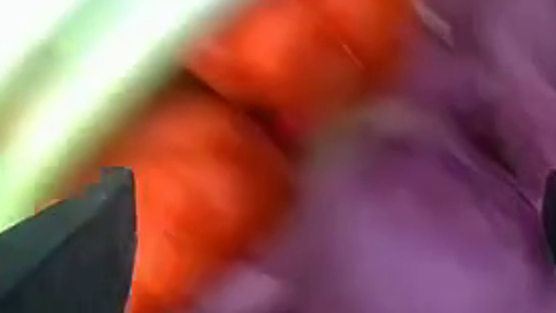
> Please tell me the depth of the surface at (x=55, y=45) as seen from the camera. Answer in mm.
137
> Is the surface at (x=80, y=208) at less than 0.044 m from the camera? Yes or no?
No
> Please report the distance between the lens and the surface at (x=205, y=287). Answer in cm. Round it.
16
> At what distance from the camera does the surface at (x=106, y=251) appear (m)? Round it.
0.09
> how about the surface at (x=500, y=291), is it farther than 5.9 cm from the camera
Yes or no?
Yes
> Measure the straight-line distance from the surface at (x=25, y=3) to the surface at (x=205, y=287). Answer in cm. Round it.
8
